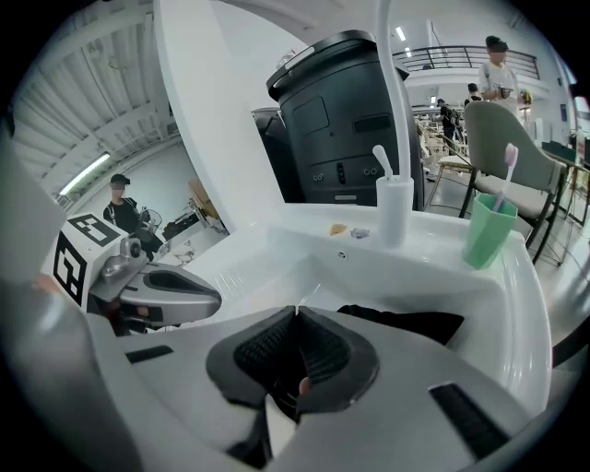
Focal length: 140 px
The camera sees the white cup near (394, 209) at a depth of 0.180 metres.
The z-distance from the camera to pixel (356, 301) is 0.302 metres.
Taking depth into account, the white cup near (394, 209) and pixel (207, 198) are 1.531 metres apart.
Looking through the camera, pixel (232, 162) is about 0.416 metres away.
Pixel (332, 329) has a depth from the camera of 0.065 metres.
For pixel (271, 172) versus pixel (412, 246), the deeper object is pixel (271, 172).
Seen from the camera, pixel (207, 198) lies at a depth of 1.240 metres.
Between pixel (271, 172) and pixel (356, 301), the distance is 0.532 metres.
